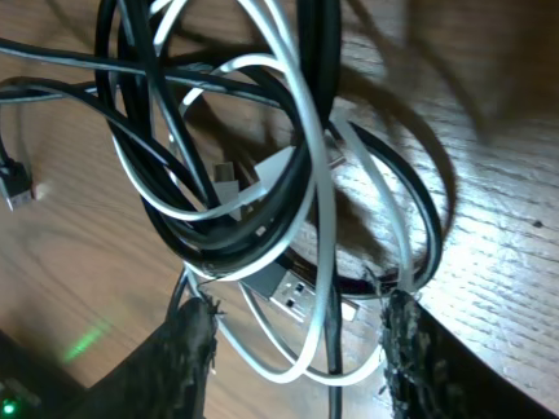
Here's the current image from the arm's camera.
Is the small plug at [12, 175] leftwards compared to the claw? Answer yes or no.
=> Yes.
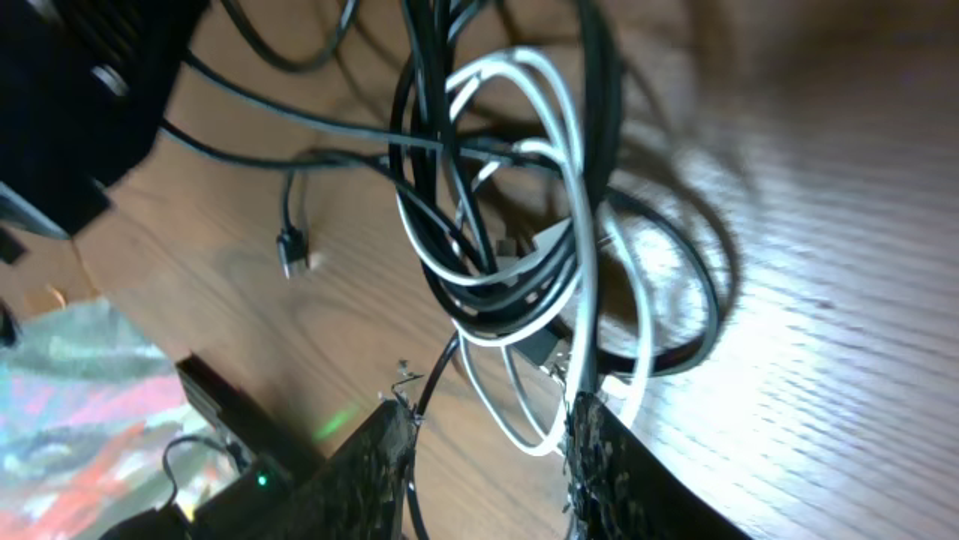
Is the small plug at [291, 240] leftwards compared to the claw? Answer yes or no.
=> Yes.
